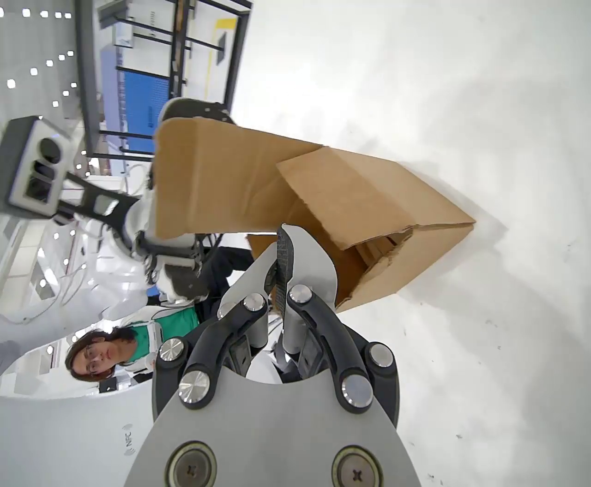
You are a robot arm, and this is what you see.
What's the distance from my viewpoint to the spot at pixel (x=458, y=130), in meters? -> around 0.144 meters
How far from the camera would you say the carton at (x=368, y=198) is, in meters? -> around 0.113 meters
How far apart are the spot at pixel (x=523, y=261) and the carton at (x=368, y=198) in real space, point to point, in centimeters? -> around 10.5 centimeters
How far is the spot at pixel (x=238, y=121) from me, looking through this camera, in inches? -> around 18.5 inches
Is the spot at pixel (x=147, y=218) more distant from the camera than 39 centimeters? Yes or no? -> no
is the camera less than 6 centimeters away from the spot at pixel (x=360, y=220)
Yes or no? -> no
